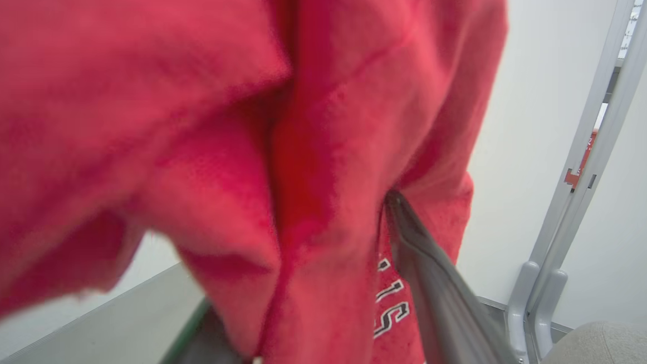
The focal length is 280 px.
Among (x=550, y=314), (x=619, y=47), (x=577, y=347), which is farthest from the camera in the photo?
(x=550, y=314)

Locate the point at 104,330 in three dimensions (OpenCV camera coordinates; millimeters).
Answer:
(-560, 381, 690)

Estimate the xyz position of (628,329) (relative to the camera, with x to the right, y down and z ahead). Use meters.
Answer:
(0.451, 0.219, 0.369)

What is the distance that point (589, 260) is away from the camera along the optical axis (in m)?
0.638

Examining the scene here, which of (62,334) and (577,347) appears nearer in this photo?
(577,347)

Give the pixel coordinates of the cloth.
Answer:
(224,143)

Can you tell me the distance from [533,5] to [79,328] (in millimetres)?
1341

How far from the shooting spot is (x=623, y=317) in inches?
24.53

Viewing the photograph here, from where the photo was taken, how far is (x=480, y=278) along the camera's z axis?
778 mm

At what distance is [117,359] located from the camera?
0.622 m

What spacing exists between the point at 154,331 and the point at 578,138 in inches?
44.62

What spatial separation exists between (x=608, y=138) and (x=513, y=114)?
199 millimetres

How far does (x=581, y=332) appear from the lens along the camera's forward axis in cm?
41.0

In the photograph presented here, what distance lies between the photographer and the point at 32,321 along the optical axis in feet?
1.874

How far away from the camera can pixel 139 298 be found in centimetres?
79.5

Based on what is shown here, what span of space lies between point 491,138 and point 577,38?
27.0cm

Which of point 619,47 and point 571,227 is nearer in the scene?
point 619,47

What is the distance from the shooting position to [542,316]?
27.53 inches
